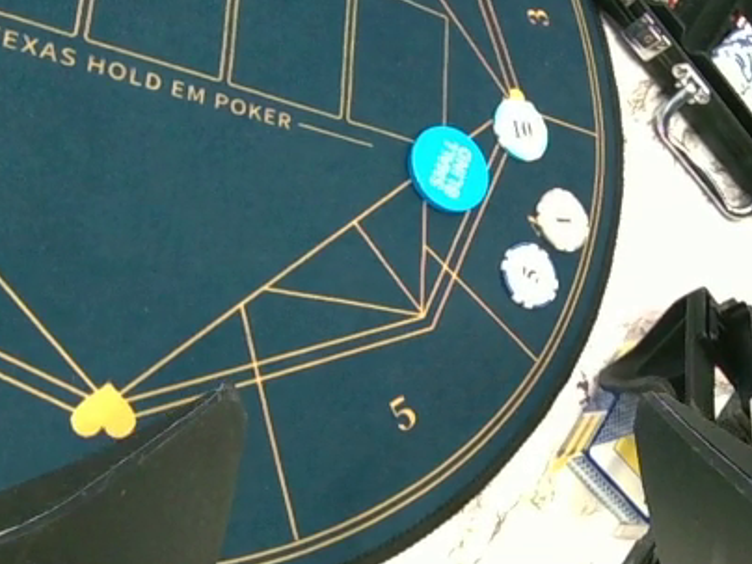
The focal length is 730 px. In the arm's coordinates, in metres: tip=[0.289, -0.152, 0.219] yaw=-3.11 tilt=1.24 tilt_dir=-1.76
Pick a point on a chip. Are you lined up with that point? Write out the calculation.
Chip: at (527, 270)
Where the gripper would land if lowered vertically: (206, 480)
Error right in the picture: about 0.169 m
Error up in the picture: about 0.128 m
Picture right, in the arm's axes = (cos(yaw), sin(yaw)) = (cos(-3.11), sin(-3.11)) = (-1.000, -0.032)
Picture up, in the arm's axes = (-sin(yaw), cos(yaw)) = (0.032, -1.000)
Move = error right * picture right + error up * picture up = 0.169 * (-1.000, -0.032) + 0.128 * (0.032, -1.000) = (-0.165, -0.133) m
Goal = tip + move = (0.289, -0.152) + (-0.165, -0.133) = (0.124, -0.285) m
Length of the move = sqrt((-0.165)^2 + (-0.133)^2) = 0.212 m
Lined up (within 0.02 m)? 0.212 >= 0.02, so no
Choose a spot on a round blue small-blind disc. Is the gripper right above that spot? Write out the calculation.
Round blue small-blind disc: at (449, 170)
Where the gripper would land if lowered vertically: (206, 480)
Error right in the picture: about 0.112 m
Error up in the picture: about 0.175 m
Picture right, in the arm's axes = (cos(yaw), sin(yaw)) = (cos(-3.11), sin(-3.11)) = (-1.000, -0.032)
Picture up, in the arm's axes = (-sin(yaw), cos(yaw)) = (0.032, -1.000)
Move = error right * picture right + error up * picture up = 0.112 * (-1.000, -0.032) + 0.175 * (0.032, -1.000) = (-0.106, -0.179) m
Goal = tip + move = (0.289, -0.152) + (-0.106, -0.179) = (0.183, -0.331) m
Length of the move = sqrt((-0.106)^2 + (-0.179)^2) = 0.208 m
Lined up (within 0.02 m)? 0.208 >= 0.02, so no
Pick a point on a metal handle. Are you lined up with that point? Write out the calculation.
Metal handle: at (693, 90)
Where the gripper would land if lowered vertically: (206, 480)
Error right in the picture: about 0.299 m
Error up in the picture: about 0.282 m
Picture right, in the arm's axes = (cos(yaw), sin(yaw)) = (cos(-3.11), sin(-3.11)) = (-1.000, -0.032)
Picture up, in the arm's axes = (-sin(yaw), cos(yaw)) = (0.032, -1.000)
Move = error right * picture right + error up * picture up = 0.299 * (-1.000, -0.032) + 0.282 * (0.032, -1.000) = (-0.290, -0.292) m
Goal = tip + move = (0.289, -0.152) + (-0.290, -0.292) = (-0.001, -0.444) m
Length of the move = sqrt((-0.290)^2 + (-0.292)^2) = 0.412 m
Lined up (within 0.02 m)? 0.412 >= 0.02, so no
